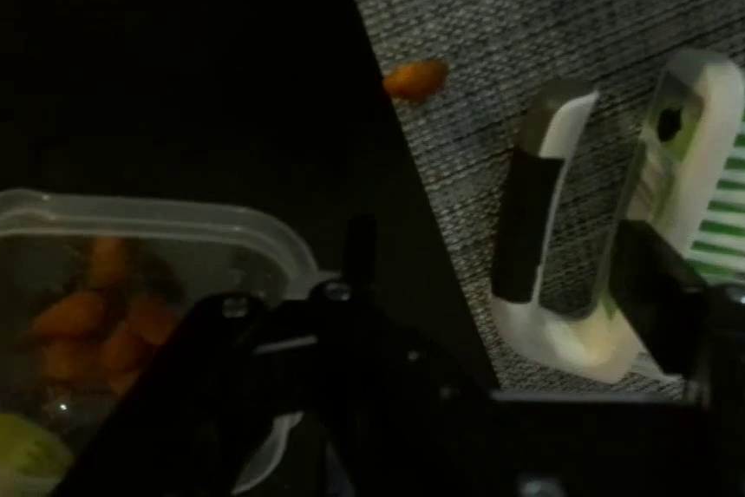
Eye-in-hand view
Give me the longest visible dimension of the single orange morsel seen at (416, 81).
1.8 cm.
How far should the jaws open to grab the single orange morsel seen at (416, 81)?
1.2 cm.
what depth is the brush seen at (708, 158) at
15.9 cm.
